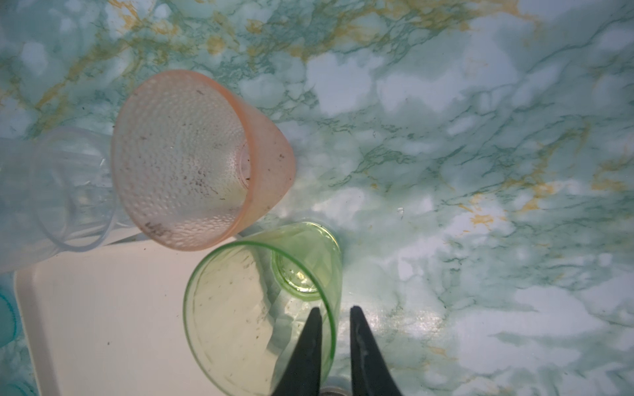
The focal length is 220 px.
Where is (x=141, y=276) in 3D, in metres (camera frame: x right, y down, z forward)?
(-0.176, 0.073, 0.202)

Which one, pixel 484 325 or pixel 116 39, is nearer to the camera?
pixel 484 325

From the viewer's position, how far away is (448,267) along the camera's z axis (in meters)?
0.155

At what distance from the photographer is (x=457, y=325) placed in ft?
0.517

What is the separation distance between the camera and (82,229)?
154mm

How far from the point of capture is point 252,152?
0.299 feet

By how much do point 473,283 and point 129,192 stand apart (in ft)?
0.676

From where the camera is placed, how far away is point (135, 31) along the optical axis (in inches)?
7.28

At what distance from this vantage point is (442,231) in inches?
6.06

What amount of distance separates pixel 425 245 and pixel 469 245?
2.8cm

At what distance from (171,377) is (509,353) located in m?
0.283

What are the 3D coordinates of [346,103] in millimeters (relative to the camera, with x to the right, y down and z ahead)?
(8, -59, 158)

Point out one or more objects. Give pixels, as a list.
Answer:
- green glass [240, 309]

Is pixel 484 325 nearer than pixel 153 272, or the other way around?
pixel 484 325

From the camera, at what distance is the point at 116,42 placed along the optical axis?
0.189 metres

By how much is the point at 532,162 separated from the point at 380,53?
0.118 meters

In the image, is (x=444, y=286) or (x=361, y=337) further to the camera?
(x=444, y=286)

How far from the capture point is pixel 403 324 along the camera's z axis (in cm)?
16.5
